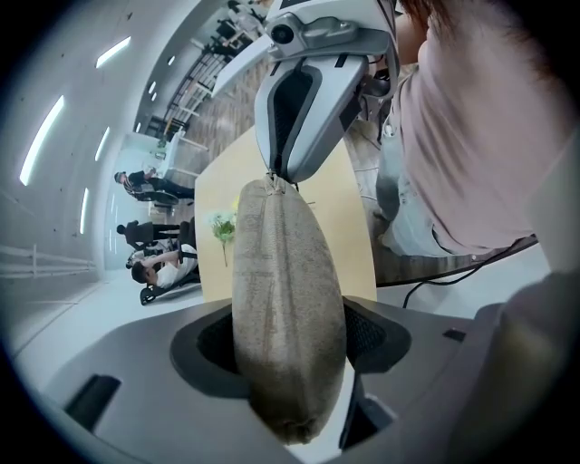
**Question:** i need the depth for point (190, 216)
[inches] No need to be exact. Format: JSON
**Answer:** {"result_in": 106}

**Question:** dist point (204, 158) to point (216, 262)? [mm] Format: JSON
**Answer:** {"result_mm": 2905}

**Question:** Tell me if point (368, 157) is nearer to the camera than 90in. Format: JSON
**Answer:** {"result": true}

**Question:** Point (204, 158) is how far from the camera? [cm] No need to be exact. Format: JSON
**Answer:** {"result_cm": 247}

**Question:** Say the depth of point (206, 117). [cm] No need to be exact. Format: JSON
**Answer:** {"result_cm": 268}

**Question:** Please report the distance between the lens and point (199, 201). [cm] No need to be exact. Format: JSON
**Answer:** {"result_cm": 80}

